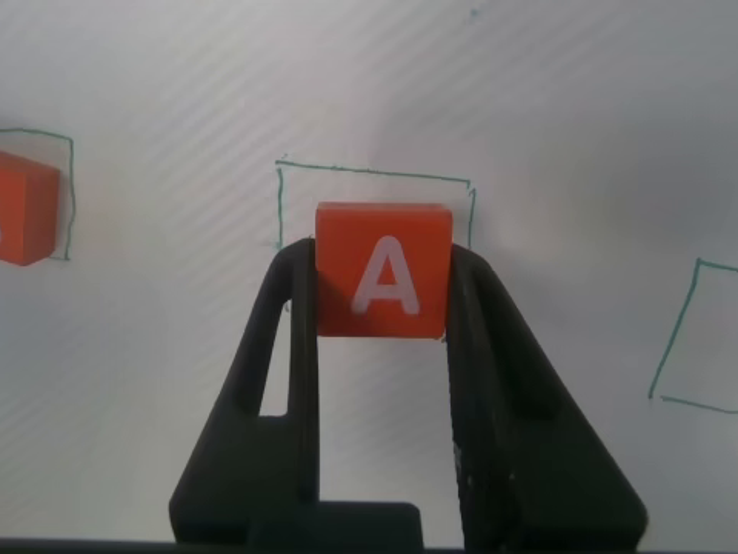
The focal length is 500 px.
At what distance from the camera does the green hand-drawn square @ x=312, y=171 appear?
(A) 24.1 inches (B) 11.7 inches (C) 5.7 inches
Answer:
C
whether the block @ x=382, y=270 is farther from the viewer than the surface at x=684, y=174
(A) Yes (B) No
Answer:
B
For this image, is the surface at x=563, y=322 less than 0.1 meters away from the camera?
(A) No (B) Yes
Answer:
A
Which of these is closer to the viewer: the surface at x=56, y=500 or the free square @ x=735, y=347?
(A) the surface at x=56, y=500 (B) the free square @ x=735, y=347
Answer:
B
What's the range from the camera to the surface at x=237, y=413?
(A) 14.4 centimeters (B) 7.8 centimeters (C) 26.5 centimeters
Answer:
B
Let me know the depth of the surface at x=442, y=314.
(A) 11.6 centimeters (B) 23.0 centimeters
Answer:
A
